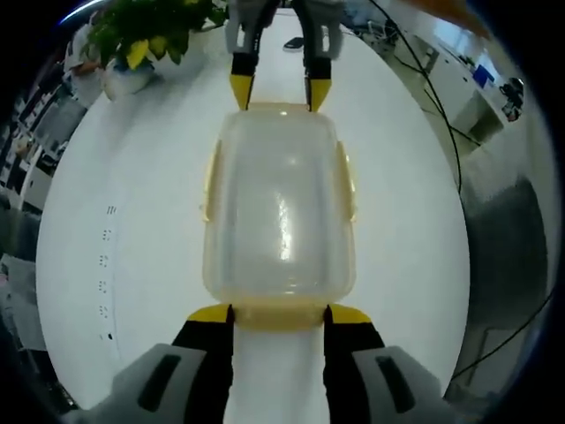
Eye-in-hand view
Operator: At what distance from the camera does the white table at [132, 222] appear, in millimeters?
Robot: The camera is 210 mm from the white table at [132, 222].
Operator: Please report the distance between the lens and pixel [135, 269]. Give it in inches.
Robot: It's about 7.5 in away.
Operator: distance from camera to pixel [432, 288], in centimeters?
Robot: It's 17.7 cm away.
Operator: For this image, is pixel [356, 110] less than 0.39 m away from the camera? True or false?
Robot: True.
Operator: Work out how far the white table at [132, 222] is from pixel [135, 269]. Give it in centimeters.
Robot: Close to 7.0 cm.
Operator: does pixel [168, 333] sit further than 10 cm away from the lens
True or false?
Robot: True.
